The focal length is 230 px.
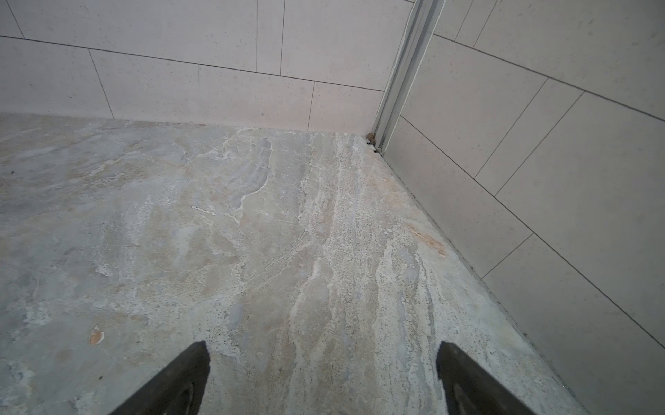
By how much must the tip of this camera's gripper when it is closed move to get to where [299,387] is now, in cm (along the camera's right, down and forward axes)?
(-1.3, 5.4, 6.4)

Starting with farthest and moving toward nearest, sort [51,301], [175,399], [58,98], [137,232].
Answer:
1. [58,98]
2. [137,232]
3. [51,301]
4. [175,399]

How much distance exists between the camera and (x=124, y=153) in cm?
28.6

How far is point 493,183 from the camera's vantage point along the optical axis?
0.303m

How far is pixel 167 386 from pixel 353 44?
18.09 inches

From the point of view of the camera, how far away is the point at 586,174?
8.80 inches

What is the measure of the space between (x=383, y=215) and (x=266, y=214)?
5.82 inches

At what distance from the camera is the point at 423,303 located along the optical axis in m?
0.223

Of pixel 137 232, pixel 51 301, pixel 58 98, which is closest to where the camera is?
pixel 51 301

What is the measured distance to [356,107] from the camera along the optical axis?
45.6cm

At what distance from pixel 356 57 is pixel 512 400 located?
1.491 ft

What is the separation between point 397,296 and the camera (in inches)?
8.77

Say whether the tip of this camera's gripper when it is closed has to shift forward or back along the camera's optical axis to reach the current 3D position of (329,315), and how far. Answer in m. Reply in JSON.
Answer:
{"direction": "forward", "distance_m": 0.103}

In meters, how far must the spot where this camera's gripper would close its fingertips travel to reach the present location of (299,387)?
0.085

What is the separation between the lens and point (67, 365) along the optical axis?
0.464 feet

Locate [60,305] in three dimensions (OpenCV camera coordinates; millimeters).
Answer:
(-182, 53, 162)

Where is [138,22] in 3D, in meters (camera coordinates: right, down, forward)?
(-0.231, -0.241, 0.297)

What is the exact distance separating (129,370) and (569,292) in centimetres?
39.0

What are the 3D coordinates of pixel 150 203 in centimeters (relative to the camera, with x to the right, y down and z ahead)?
(-17.5, -2.0, 24.0)

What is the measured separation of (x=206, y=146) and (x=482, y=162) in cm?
38.2

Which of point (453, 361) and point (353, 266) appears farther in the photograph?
point (353, 266)

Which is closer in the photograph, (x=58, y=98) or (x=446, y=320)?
(x=446, y=320)

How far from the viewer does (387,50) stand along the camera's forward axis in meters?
0.403

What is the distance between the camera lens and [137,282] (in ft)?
0.602

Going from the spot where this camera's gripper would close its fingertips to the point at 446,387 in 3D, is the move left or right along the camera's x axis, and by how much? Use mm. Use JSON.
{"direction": "right", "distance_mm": 47}

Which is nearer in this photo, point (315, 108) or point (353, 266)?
point (353, 266)

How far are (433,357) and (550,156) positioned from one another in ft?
0.772
